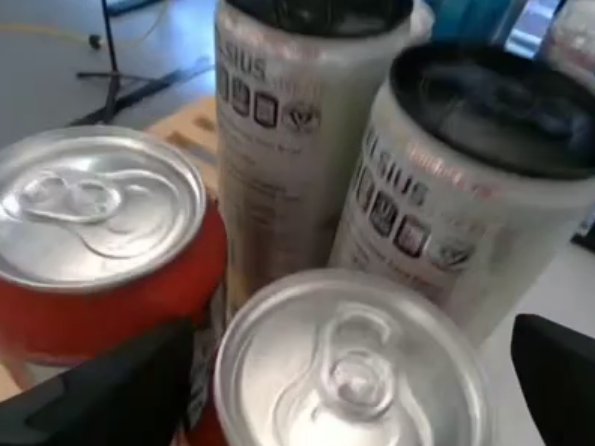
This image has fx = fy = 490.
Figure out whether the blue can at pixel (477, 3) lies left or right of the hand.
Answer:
right
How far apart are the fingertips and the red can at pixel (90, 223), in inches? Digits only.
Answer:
2.5
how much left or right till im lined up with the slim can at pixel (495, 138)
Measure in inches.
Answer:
right by 1.1
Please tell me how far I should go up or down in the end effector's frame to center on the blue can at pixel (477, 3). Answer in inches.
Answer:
up by 3.5
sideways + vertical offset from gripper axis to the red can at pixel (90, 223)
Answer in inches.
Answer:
left by 2.3, up by 0.9
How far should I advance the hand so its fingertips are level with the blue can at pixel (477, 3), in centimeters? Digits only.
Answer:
16.6
